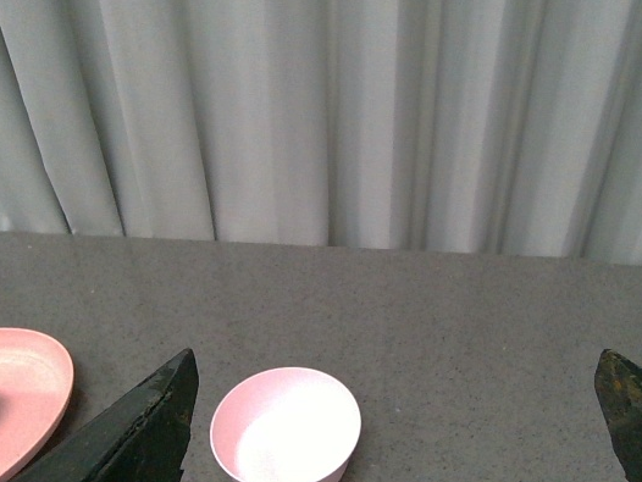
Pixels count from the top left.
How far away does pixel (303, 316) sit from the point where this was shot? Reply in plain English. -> I'd estimate 589 mm.
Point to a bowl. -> (287, 436)
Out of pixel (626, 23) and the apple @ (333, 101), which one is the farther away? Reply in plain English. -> The camera can't see the apple from here.
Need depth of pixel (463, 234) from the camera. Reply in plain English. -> 723 mm, roughly.
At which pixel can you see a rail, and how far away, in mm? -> This image doesn't seem to have a rail in it.
